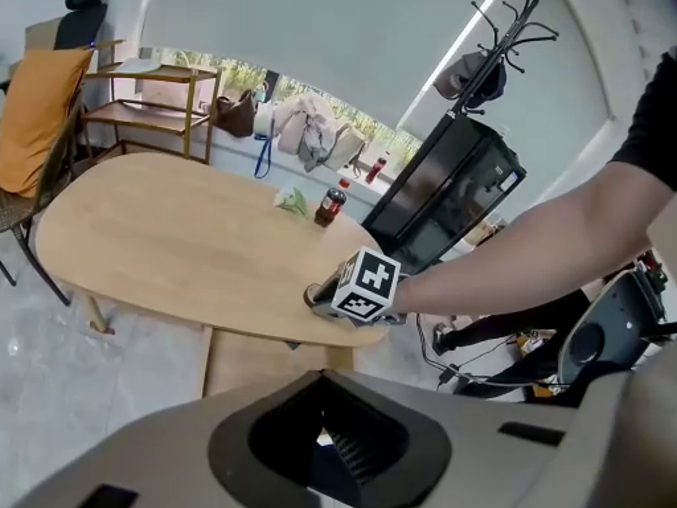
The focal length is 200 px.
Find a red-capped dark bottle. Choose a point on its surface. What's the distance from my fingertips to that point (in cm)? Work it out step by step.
Where the fingertips would meet: at (328, 357), depth: about 11.0 cm
Red-capped dark bottle: at (332, 203), depth: about 56.4 cm
Ahead = object depth - fingertip depth = 56.4 - 11.0 = 45.4 cm
Right of the fingertips: about 4.3 cm
Down from the fingertips: about -23.7 cm
Total distance = sqrt(ahead^2 + right^2 + down^2) = sqrt(45.4^2 + 4.3^2 + (-23.7)^2) = 51.4 cm
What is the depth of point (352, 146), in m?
1.061
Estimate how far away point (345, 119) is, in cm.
111.3
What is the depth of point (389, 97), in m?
0.972
